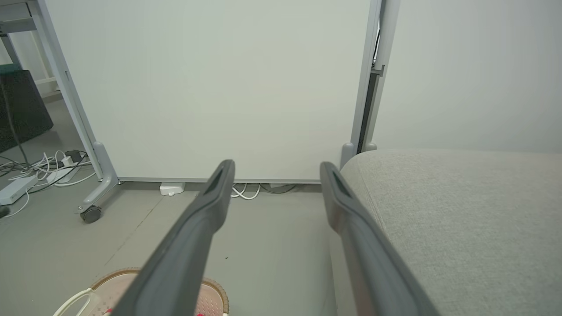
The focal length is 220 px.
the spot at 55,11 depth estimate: 23.4 in
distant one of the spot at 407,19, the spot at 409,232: the spot at 407,19
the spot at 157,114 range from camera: 29.1 in
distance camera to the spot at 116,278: 16.8 in
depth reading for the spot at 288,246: 26.3 in
